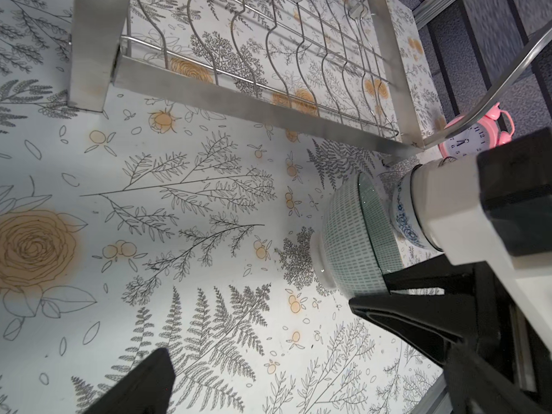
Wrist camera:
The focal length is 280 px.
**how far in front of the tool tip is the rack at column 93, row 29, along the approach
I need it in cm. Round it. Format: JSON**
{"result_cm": 10}

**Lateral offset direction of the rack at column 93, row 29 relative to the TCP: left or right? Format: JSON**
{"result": "left"}

